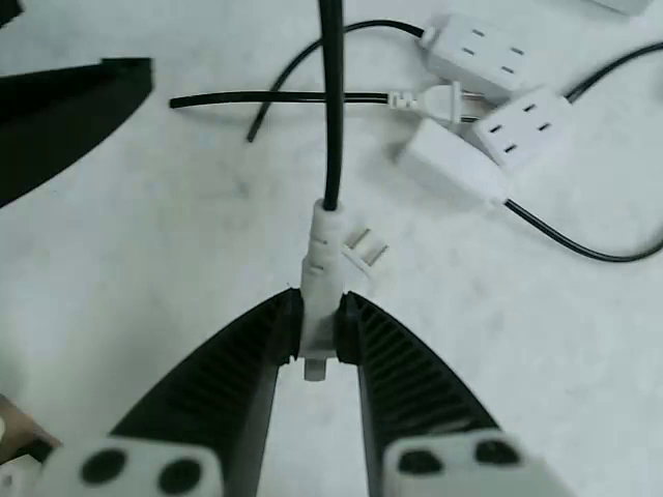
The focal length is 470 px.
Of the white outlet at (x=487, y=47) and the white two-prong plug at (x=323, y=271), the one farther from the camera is the white outlet.
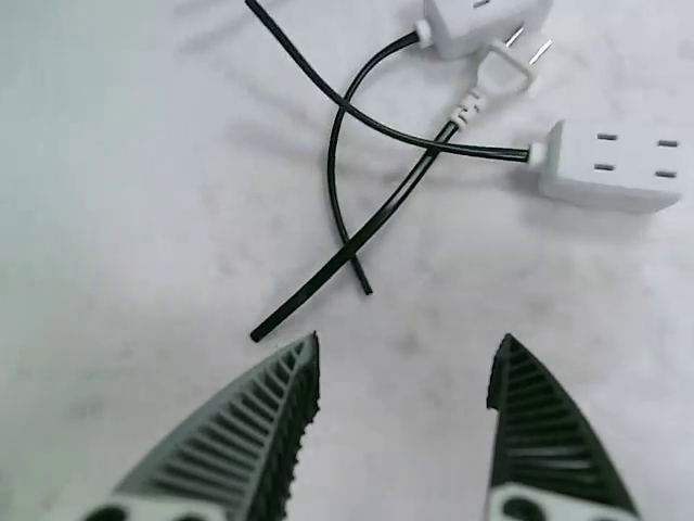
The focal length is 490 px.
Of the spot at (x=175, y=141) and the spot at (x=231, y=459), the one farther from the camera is the spot at (x=175, y=141).
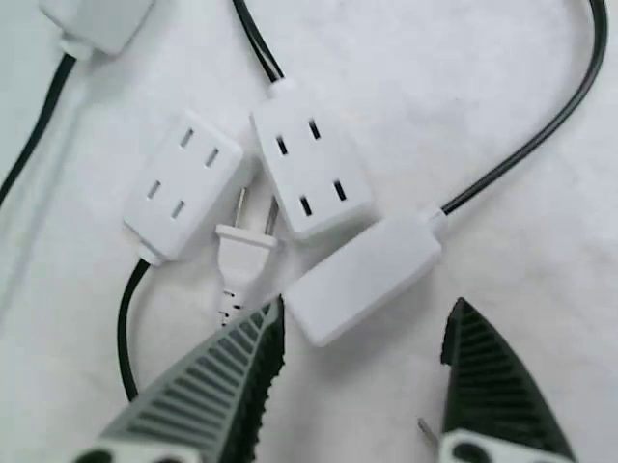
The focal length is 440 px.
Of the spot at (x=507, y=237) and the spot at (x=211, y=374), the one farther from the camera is the spot at (x=507, y=237).
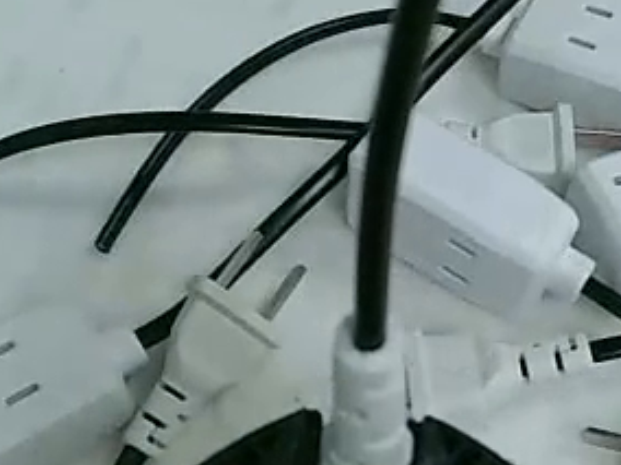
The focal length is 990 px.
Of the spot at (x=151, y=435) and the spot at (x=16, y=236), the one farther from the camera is the spot at (x=16, y=236).
